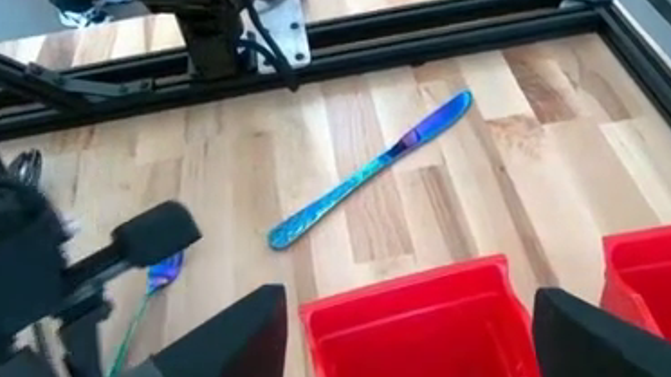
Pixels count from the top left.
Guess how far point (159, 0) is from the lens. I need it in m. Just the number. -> 0.487
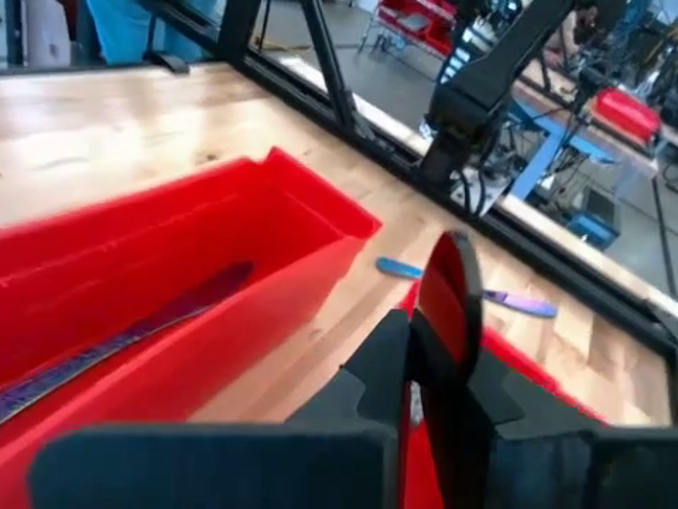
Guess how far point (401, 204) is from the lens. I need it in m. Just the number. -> 0.571
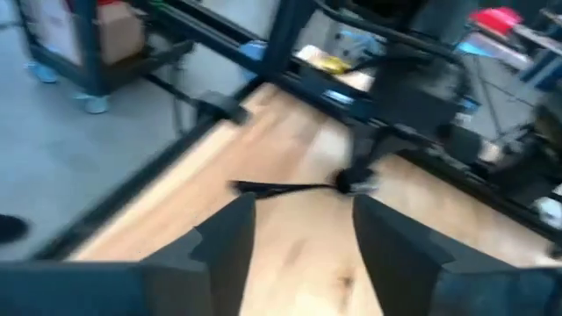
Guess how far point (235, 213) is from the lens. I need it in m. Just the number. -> 0.085
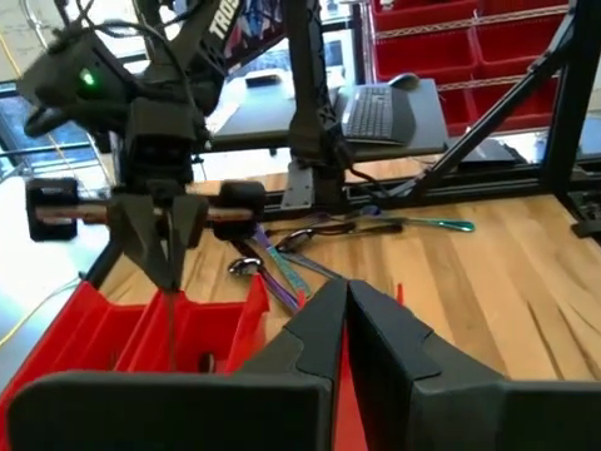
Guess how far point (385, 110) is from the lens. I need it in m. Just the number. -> 1.222
